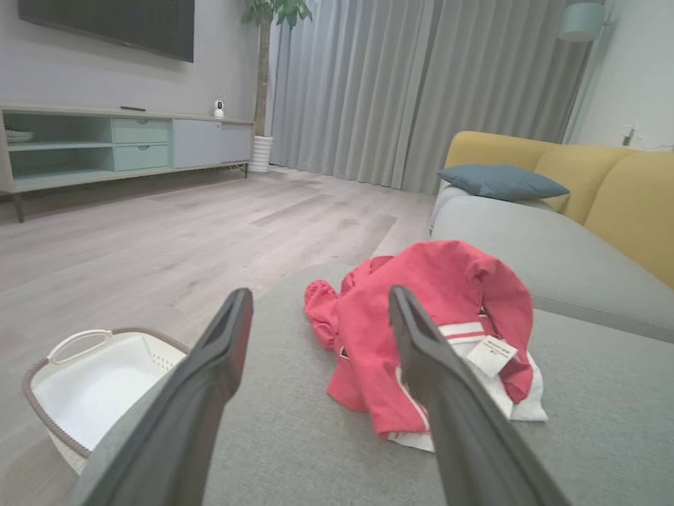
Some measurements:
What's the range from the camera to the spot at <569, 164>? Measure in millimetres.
It's about 1885 mm away.
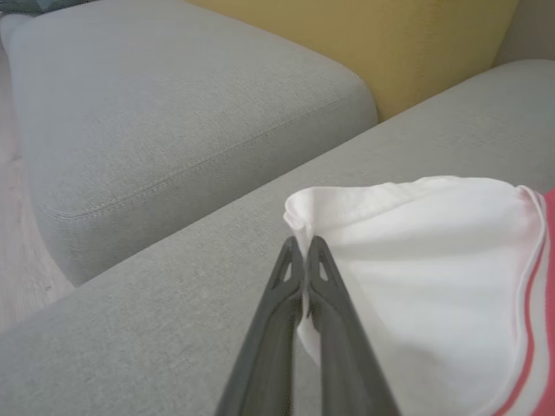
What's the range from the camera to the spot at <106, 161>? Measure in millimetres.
It's about 365 mm away.
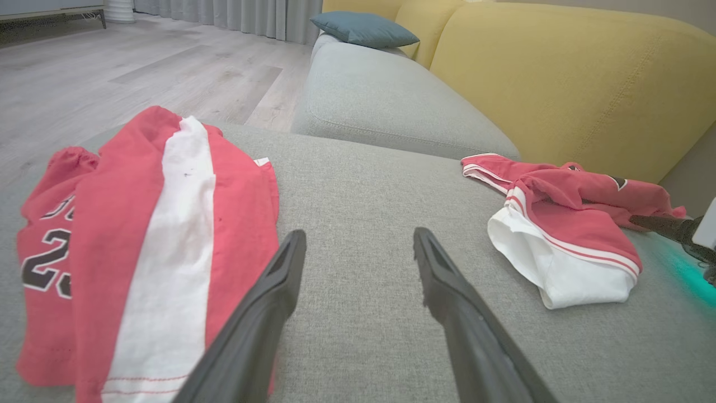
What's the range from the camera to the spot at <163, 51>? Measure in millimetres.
It's about 1848 mm away.
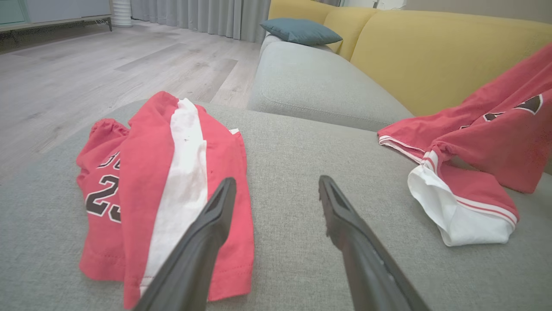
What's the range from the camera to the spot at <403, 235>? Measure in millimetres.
It's about 217 mm away.
